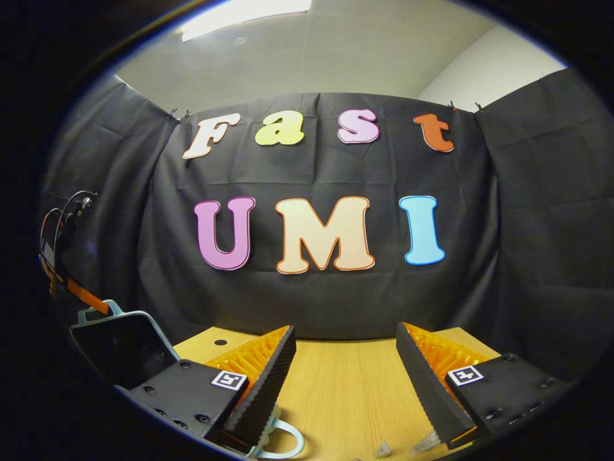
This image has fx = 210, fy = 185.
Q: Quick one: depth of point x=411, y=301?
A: roughly 66.0 centimetres
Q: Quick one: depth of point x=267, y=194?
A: roughly 77.3 centimetres
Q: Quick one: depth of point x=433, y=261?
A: roughly 66.6 centimetres
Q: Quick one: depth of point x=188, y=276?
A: roughly 77.5 centimetres
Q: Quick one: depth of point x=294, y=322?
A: roughly 72.1 centimetres
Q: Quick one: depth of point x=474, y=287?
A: roughly 64.9 centimetres
